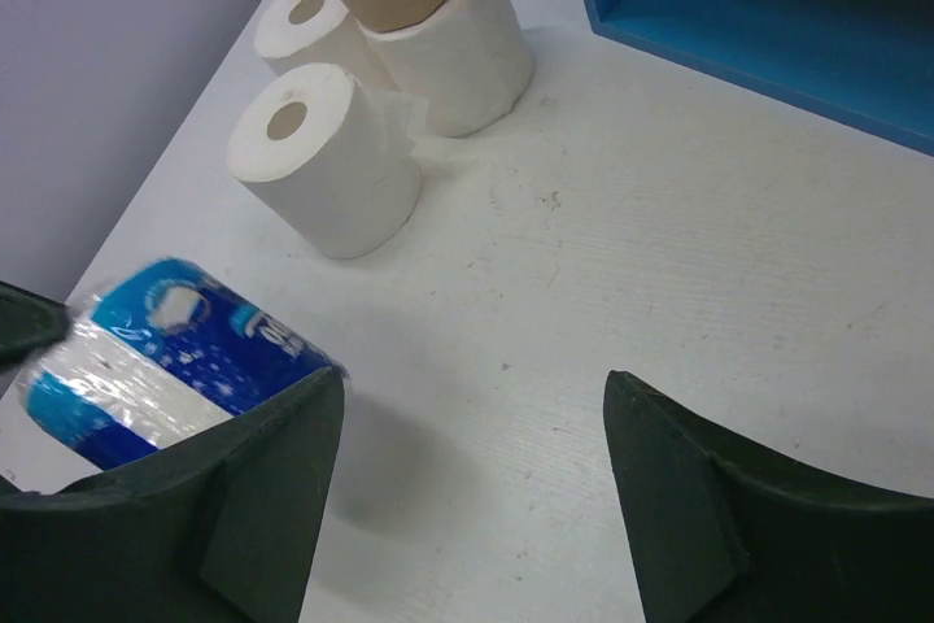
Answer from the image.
Q1. Sorting items by how far they are from the camera, closest first, does the white roll at 458,59 come after the blue-and-white paper towel roll at 173,357?
A1. yes

Q2. Which would a tape measure from the camera show a smaller reading for, the blue-and-white paper towel roll at 173,357 or the white roll at 458,59?
A2. the blue-and-white paper towel roll

Q3. Suppose a robot must pull the blue-and-white paper towel roll at 173,357, not push it, so it lines up with the image centre. Which side of the blue-and-white paper towel roll at 173,357 should the gripper hold, left or right?
A3. right

Q4. Splitting the image with a vertical line between the white roll at 458,59 and the blue-and-white paper towel roll at 173,357, is the white roll at 458,59 in the left or right part?
A4. right

